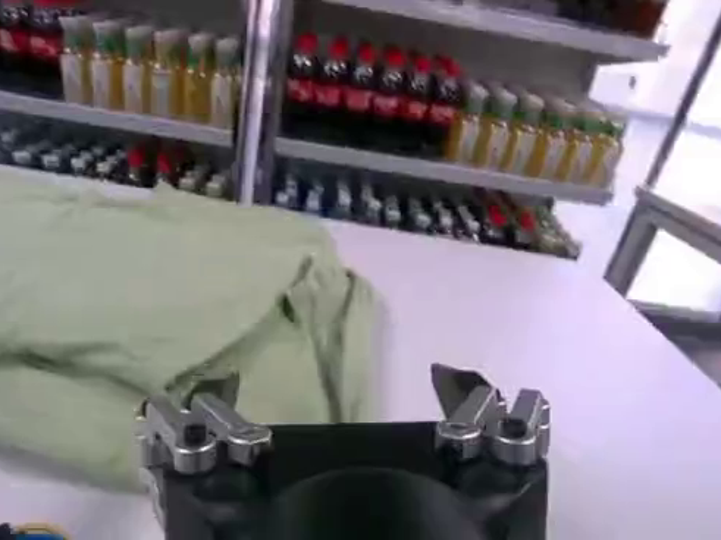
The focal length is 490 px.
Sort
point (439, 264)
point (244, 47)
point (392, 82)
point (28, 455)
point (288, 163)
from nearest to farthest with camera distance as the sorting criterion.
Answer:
point (28, 455) < point (439, 264) < point (244, 47) < point (392, 82) < point (288, 163)

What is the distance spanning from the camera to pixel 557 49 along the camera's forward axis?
1.473 meters

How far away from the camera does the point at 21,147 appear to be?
48.43 inches

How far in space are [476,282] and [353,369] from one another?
8.72 inches

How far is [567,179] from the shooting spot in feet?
4.244

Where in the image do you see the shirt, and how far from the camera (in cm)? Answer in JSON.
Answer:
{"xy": [74, 295], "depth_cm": 32.9}

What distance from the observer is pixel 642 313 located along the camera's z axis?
7.308ft

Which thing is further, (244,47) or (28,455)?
(244,47)

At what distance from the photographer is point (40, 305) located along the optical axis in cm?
31.0

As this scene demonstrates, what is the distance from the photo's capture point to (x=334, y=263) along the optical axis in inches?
17.45

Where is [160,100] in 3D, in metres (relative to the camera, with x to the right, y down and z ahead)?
(-0.490, -0.415, 1.165)

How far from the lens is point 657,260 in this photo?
6.960ft

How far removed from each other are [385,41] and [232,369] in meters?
1.331

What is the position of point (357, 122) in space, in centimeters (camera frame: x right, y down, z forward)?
(-0.9, -36.9, 122.8)

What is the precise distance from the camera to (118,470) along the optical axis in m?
0.213

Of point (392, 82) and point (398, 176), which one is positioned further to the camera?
point (398, 176)

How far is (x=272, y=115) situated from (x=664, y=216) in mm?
905

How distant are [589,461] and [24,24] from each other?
1396 mm
